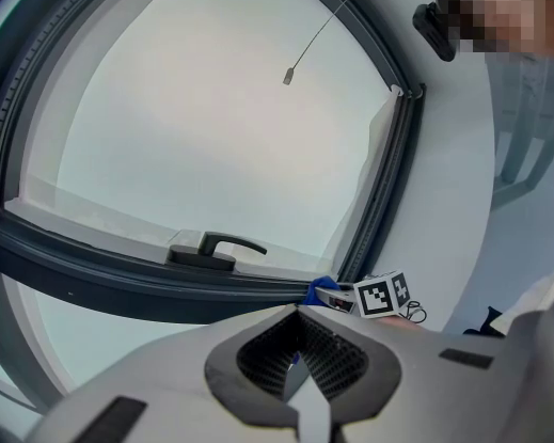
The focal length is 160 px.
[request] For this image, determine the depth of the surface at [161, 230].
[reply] That's 9.9 in.
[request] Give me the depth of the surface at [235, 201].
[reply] I'd say 11.8 in.
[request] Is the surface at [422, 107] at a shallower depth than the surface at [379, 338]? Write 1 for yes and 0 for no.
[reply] 0
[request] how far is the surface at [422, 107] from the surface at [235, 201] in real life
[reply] Best guess: 28.6 in.
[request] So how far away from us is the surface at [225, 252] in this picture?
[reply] That's 12.5 in.
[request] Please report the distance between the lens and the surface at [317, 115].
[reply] About 12.8 in from the camera.
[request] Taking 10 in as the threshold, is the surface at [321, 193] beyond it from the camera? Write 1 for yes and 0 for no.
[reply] 1
